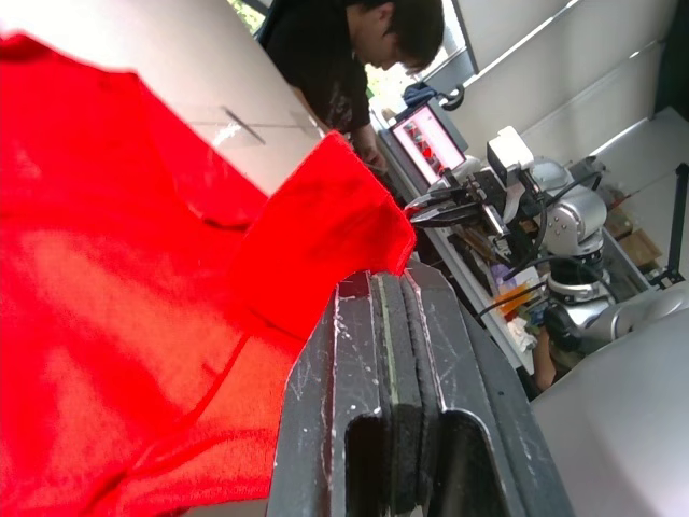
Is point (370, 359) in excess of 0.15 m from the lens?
no
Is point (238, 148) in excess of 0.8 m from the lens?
no
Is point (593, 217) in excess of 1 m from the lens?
no
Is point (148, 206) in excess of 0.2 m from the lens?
yes
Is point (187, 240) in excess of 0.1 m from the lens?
yes
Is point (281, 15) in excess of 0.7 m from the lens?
yes
